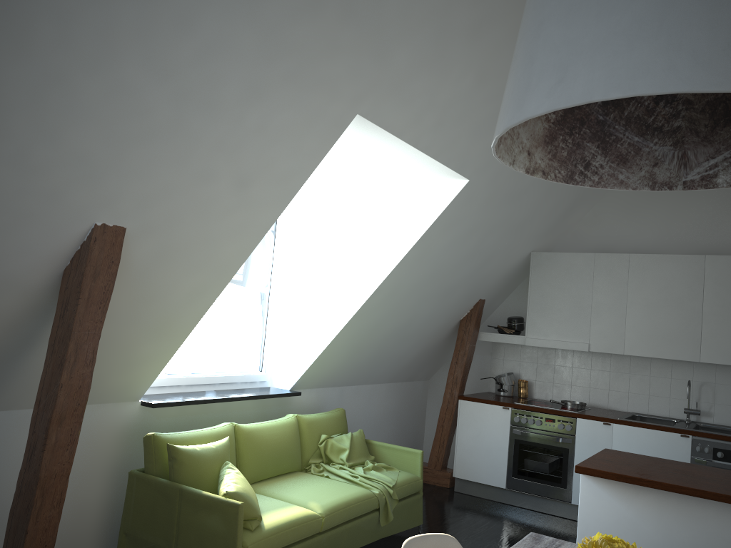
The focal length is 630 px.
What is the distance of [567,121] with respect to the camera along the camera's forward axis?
5.27ft

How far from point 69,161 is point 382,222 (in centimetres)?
265

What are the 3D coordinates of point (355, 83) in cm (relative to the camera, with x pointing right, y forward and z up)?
(-5, 302, 91)

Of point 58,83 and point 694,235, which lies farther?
point 694,235

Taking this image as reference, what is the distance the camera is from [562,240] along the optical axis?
647cm

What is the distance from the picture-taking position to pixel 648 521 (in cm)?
307

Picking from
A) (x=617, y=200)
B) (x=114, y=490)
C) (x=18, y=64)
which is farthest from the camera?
(x=617, y=200)

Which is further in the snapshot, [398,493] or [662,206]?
[662,206]

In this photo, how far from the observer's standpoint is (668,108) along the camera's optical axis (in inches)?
62.6

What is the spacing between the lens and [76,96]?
2.22 meters

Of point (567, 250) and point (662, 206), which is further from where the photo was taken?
point (567, 250)

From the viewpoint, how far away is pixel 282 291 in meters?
5.11

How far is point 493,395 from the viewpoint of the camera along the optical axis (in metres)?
6.38

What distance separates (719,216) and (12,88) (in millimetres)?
5702

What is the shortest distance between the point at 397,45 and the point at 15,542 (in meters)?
2.80

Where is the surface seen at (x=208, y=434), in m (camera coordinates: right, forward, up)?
(-0.95, 3.85, -0.98)

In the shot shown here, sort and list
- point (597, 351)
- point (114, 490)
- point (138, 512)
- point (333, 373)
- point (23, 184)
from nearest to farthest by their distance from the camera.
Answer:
point (23, 184) < point (138, 512) < point (114, 490) < point (333, 373) < point (597, 351)

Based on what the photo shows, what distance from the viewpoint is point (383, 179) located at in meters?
4.60

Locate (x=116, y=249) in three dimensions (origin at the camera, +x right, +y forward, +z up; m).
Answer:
(-1.09, 2.76, 0.11)

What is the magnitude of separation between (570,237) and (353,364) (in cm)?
266

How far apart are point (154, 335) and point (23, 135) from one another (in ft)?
4.91

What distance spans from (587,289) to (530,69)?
4985mm

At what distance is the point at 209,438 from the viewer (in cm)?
383
